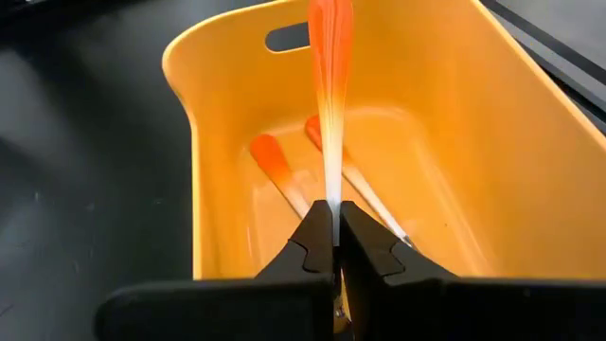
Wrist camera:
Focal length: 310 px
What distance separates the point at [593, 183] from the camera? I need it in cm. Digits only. 10.4
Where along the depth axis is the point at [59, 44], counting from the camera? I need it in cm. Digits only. 32.3
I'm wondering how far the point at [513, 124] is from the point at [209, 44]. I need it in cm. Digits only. 15.1
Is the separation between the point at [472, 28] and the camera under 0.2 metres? yes
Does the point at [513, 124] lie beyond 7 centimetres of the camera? yes
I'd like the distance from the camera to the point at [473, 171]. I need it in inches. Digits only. 6.4
